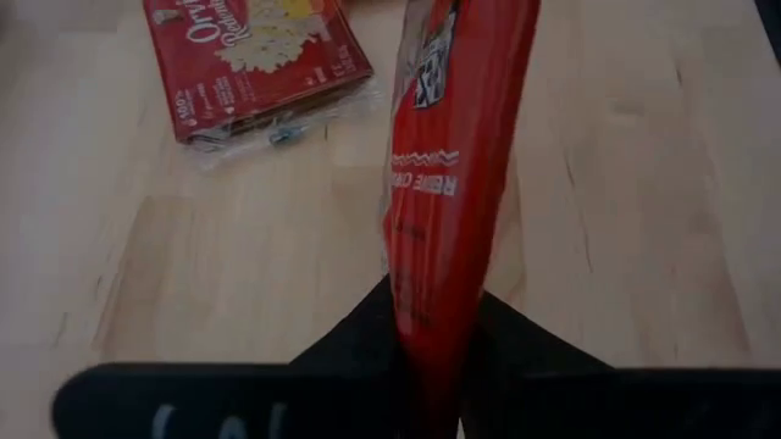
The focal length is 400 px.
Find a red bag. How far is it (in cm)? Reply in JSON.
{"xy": [467, 37], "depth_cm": 5.9}
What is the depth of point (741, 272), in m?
0.178
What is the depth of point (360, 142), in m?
0.201
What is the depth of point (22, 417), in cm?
15.7
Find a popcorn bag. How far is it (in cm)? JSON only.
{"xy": [266, 72], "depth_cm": 20.2}
